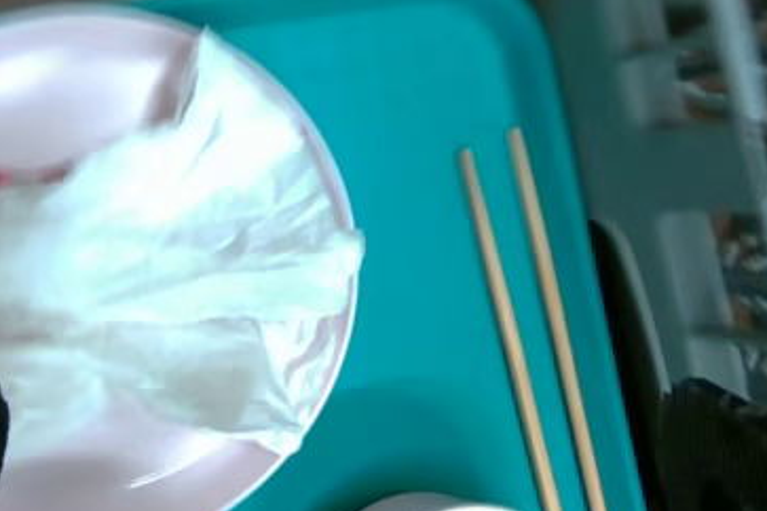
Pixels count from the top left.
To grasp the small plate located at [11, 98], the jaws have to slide left.
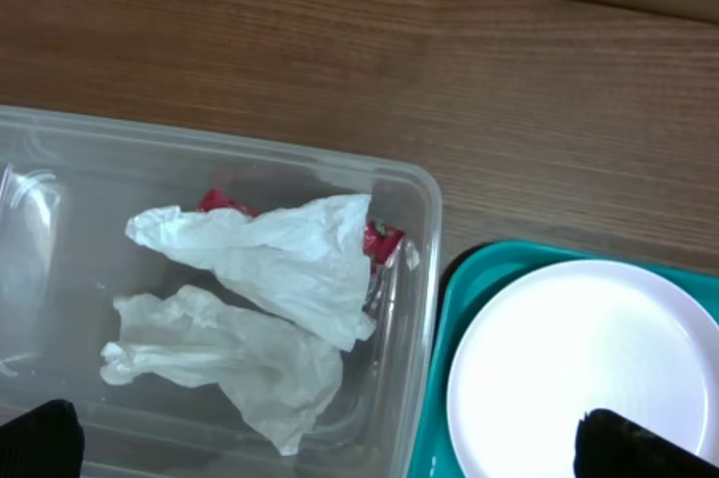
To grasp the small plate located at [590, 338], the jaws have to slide right.
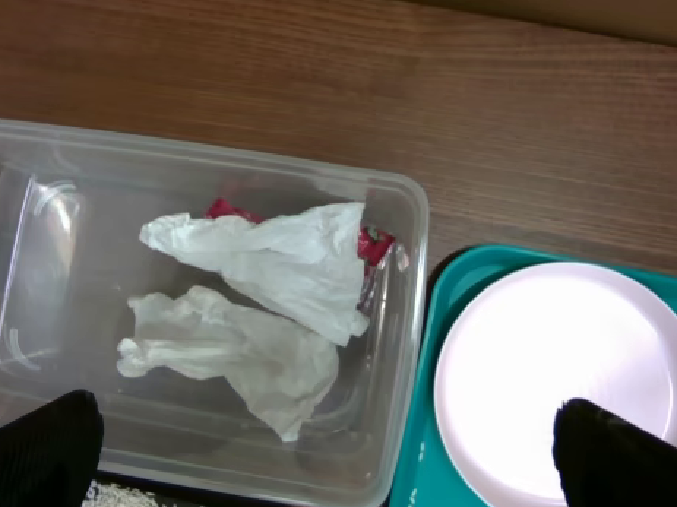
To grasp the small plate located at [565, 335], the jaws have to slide right.
